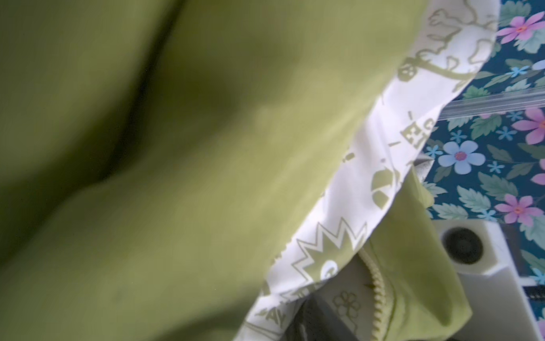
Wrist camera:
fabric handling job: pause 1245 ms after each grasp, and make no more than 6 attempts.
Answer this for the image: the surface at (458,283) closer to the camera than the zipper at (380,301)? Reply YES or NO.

NO

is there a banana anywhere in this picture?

no, there's no banana in view.

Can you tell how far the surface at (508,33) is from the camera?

0.610 m

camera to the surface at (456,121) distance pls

0.837 m

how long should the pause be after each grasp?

the pause should be 1245 ms after each grasp.

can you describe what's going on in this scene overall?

a big piece of olive green fabric fills most of the view, with a white lining covered in green cartoon-style prints showing along its edge. behind it on the right is a dark blue surface with pink and pale flowers and leaves. a white part with a dark round spot sits near the lower right.

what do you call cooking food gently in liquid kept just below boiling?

simmering

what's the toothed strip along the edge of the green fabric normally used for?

fastening an opening shut

